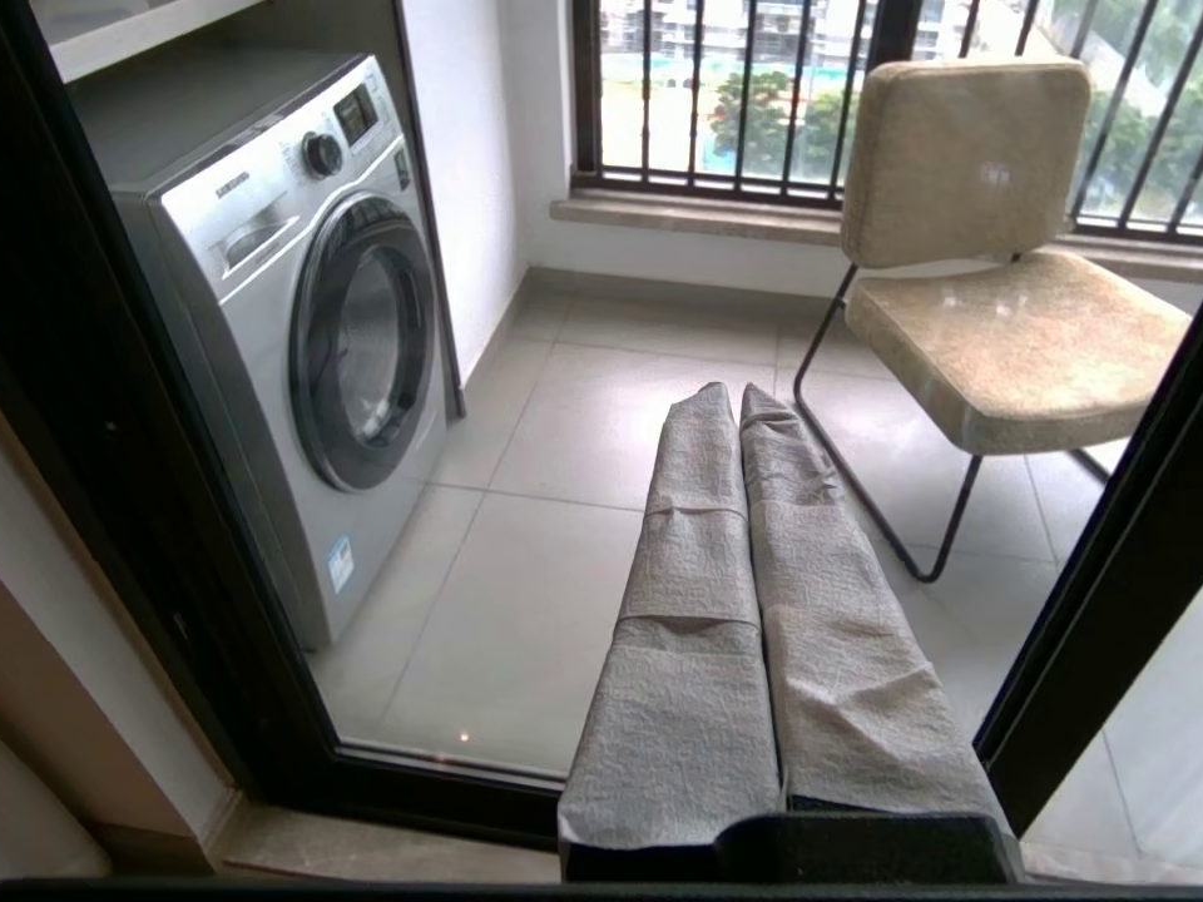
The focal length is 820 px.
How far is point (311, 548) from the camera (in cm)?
122.1
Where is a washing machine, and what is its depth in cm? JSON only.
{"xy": [248, 145], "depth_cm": 99.8}
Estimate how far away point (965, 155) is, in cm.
158.5
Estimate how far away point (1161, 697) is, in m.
1.394
